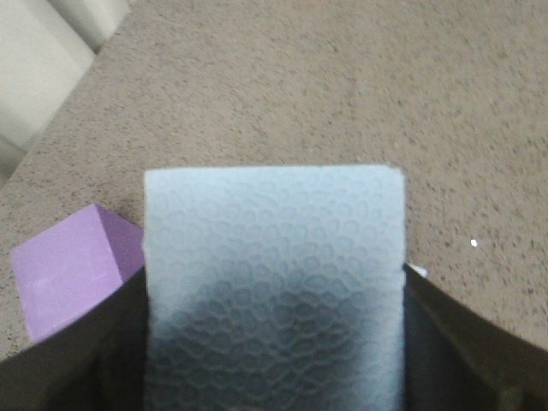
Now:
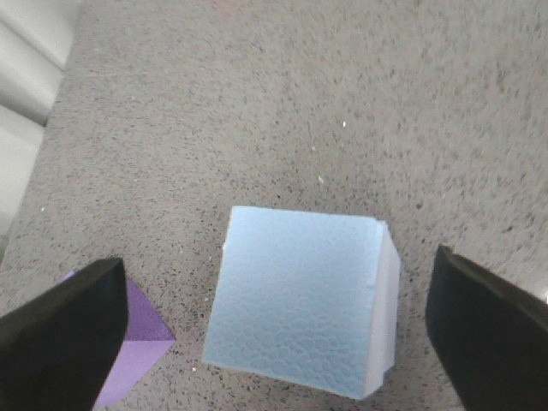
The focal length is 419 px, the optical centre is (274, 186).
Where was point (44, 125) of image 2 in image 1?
[96, 52]
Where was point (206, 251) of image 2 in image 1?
hidden
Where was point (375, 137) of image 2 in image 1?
[424, 168]
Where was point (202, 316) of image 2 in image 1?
hidden
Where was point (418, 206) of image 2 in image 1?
[446, 244]
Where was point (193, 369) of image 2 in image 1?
hidden
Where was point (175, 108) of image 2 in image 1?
[233, 78]
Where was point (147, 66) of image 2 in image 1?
[217, 29]
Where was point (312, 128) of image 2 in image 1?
[363, 140]
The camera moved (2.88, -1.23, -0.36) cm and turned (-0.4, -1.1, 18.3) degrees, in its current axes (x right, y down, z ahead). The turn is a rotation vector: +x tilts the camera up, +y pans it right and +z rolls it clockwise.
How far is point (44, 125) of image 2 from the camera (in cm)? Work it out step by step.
Match in image 1: (96, 52)
Lens distortion: small
With the camera's turn undone = (96, 52) rotated by (0.4, 1.1, -18.3) degrees = (72, 111)
Shift in x = 72 − 44 = 28 px
Pixels from centre = 72 − 274 = -202 px
Depth = (focal length × move right − pixels from centre × move ahead) / shift = (419 × 2.88 − (-202) × (-0.36)) / 28 = (1206.72 − 72.72) / 28 = 1134 / 28 = 40.5 cm
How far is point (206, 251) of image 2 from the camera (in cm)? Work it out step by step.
Match in image 1: hidden, so can't triangulate
Depth ≈ 30.0 cm
